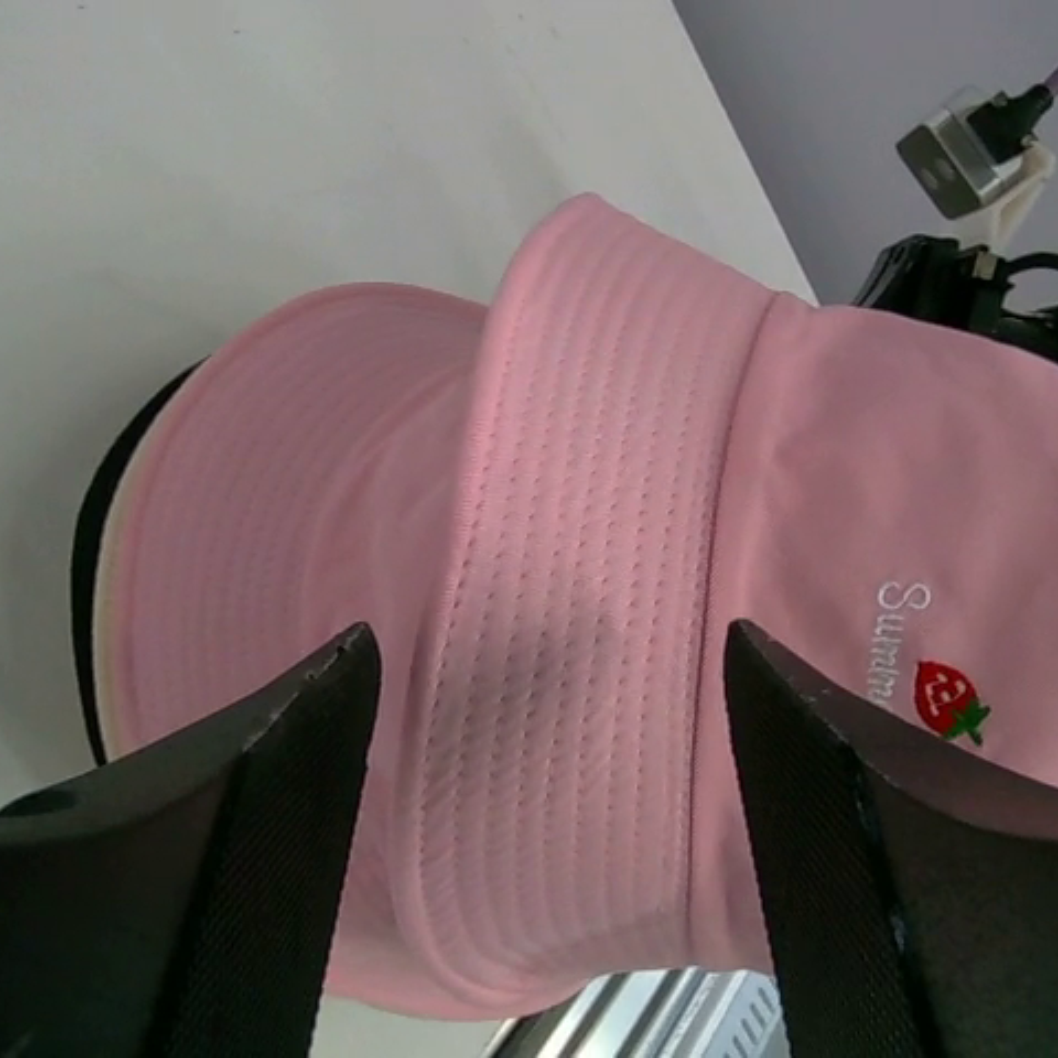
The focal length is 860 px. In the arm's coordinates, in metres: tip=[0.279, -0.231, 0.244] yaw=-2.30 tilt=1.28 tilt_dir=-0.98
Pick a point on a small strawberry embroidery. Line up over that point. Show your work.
Small strawberry embroidery: pixel (946, 697)
Going straight down, the gripper lands at: (498, 643)
Gap right in the picture ≈ 0.074 m
Gap up in the picture ≈ -0.009 m
Picture right, in the arm's axes = (cos(yaw), sin(yaw)) = (cos(-2.30), sin(-2.30)) = (-0.666, -0.746)
Picture up, in the arm's axes = (-sin(yaw), cos(yaw)) = (0.746, -0.666)
Move = gap right · picture right + gap up · picture up = 0.074 · (-0.666, -0.746) + (-0.009) · (0.746, -0.666) = (-0.056, -0.049) m
New position = tip + move = (0.279, -0.231) + (-0.056, -0.049) = (0.223, -0.280) m
Length of the move = √((-0.056)² + (-0.049)²) = 0.074 m
Lined up before the move (within 0.02 m)? 0.074 ≥ 0.02, so no
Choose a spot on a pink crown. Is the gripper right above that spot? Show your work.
Pink crown: pixel (596, 664)
Going straight down, the gripper lands at: (498, 643)
Gap right in the picture ≈ 0.018 m
Gap up in the picture ≈ -0.003 m
Picture right, in the arm's axes = (cos(yaw), sin(yaw)) = (cos(-2.30), sin(-2.30)) = (-0.666, -0.746)
Picture up, in the arm's axes = (-sin(yaw), cos(yaw)) = (0.746, -0.666)
Move = gap right · picture right + gap up · picture up = 0.018 · (-0.666, -0.746) + (-0.003) · (0.746, -0.666) = (-0.014, -0.011) m
New position = tip + move = (0.279, -0.231) + (-0.014, -0.011) = (0.265, -0.242) m
Length of the move = √((-0.014)² + (-0.011)²) = 0.018 m
Lined up (within 0.02 m)? 0.018 < 0.02, so yes
